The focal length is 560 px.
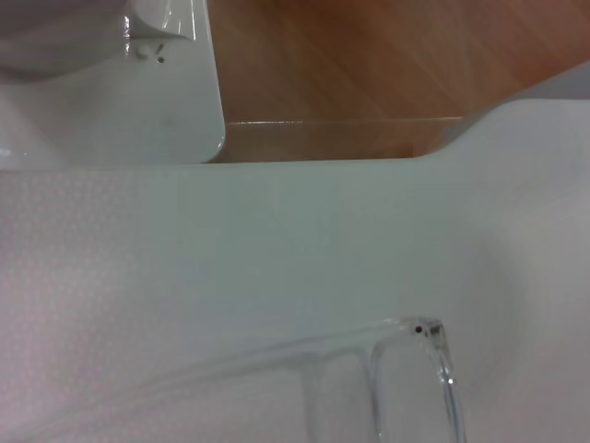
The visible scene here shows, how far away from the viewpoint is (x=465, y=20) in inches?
34.96

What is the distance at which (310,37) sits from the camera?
77.8 cm

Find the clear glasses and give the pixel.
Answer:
(406, 370)

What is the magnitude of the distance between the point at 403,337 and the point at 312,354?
0.034m

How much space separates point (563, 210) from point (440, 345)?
76mm

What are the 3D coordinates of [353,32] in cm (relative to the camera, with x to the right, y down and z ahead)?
(7.5, -27.3, 80.7)

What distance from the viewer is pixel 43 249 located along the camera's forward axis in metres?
0.156

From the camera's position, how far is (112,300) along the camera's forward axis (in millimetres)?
162

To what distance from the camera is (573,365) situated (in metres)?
0.223

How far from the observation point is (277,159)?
74.3cm

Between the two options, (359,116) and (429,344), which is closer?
(429,344)

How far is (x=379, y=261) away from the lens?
193 mm

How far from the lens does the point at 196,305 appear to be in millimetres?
170

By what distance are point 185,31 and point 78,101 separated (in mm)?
122

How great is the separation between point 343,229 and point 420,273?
3.4 cm

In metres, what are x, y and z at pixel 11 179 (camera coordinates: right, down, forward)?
(-0.079, -0.012, 0.154)

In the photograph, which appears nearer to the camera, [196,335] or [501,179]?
[196,335]

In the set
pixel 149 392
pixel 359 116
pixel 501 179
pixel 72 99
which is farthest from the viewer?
pixel 359 116
